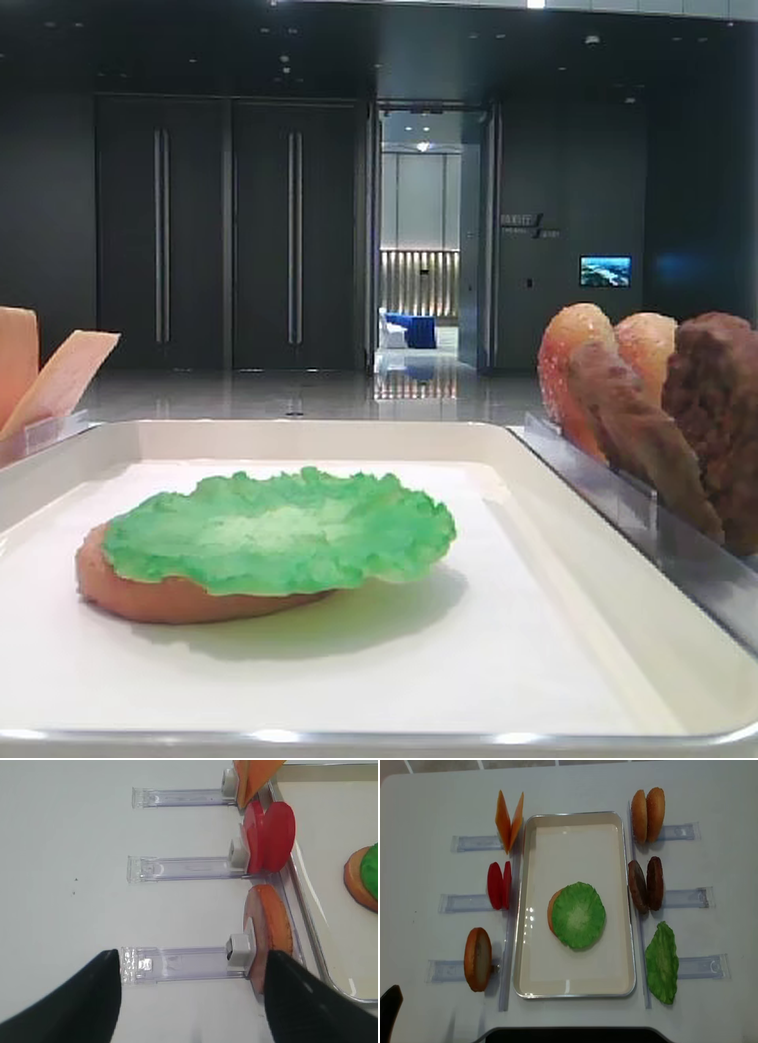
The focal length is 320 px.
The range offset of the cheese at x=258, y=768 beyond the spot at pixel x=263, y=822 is 8.7 cm.
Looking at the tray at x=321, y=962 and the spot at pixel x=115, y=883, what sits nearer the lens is the tray at x=321, y=962.
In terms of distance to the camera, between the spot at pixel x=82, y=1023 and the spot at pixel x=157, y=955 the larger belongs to the spot at pixel x=157, y=955.
